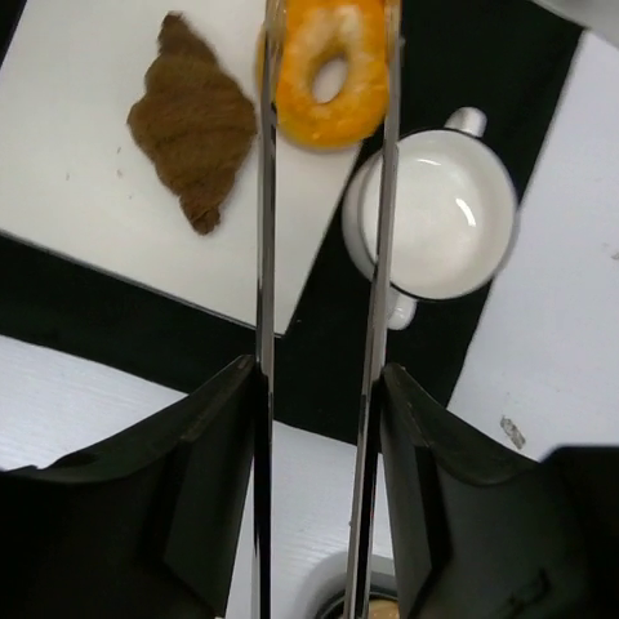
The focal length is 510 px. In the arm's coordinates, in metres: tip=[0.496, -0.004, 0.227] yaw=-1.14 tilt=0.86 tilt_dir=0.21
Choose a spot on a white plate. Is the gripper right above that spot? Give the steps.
White plate: pixel (67, 155)
Where the gripper would land: (260, 327)
Error right in the image ≈ -0.116 m
Error up in the image ≈ 0.105 m
Image right, in the arm's axes = (cos(yaw), sin(yaw)) = (cos(-1.14), sin(-1.14)) = (0.418, -0.909)
Image up, in the arm's axes = (-sin(yaw), cos(yaw)) = (0.909, 0.418)
Move = error right × image right + error up × image up = -0.116 × (0.418, -0.909) + 0.105 × (0.909, 0.418) = (0.047, 0.149) m
Target = tip + move = (0.496, -0.004) + (0.047, 0.149) = (0.543, 0.145) m
Length of the move = √(0.047² + 0.149²) = 0.156 m
Lined up (within 0.02 m)? 0.156 ≥ 0.02, so no
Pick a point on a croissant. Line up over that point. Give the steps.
Croissant: pixel (196, 129)
Where the gripper would land: (260, 327)
Error right in the image ≈ -0.039 m
Error up in the image ≈ 0.112 m
Image right, in the arm's axes = (cos(yaw), sin(yaw)) = (cos(-1.14), sin(-1.14)) = (0.418, -0.909)
Image up, in the arm's axes = (-sin(yaw), cos(yaw)) = (0.909, 0.418)
Move = error right × image right + error up × image up = -0.039 × (0.418, -0.909) + 0.112 × (0.909, 0.418) = (0.086, 0.082) m
Target = tip + move = (0.496, -0.004) + (0.086, 0.082) = (0.582, 0.078) m
Length of the move = √(0.086² + 0.082²) = 0.119 m
Lined up already (within 0.02 m)? 0.119 ≥ 0.02, so no
